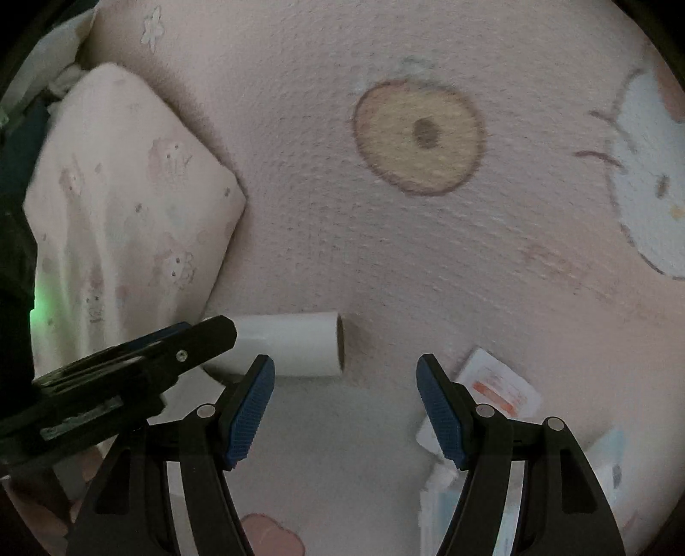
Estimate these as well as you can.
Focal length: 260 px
How far off is the pillow at 128,213 from whoever took this picture (mm)? around 158 mm
How far off is the pink printed blanket at 428,265 from whoever took this picture (mm)? around 176 mm
How far off is the point at 440,303 from whoever took this picture (mm)? around 172 mm
How far off is the point at 180,270 from whoever took this picture (mm)? around 175 mm
